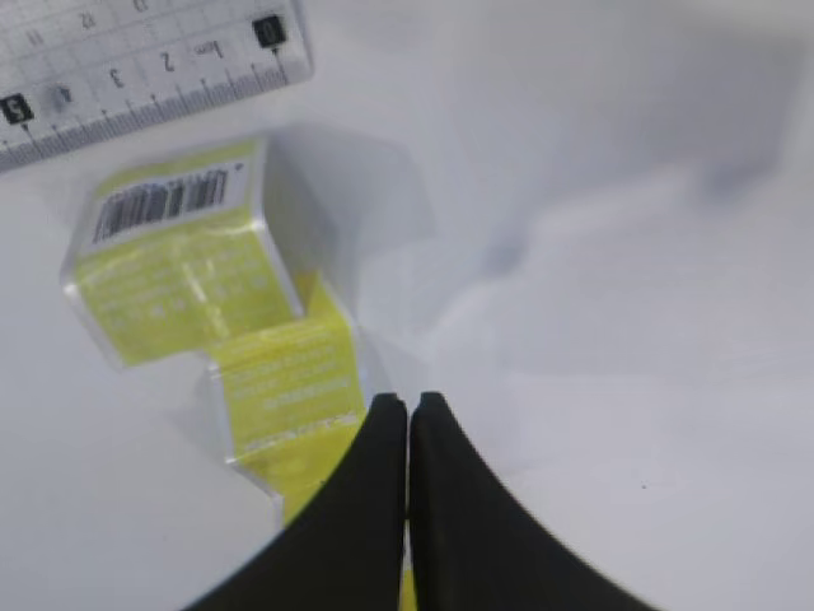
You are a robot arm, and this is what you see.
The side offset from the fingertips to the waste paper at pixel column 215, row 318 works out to 33 mm to the left.
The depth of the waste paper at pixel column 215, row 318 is 111 mm.
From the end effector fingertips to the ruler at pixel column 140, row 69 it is 82 mm.
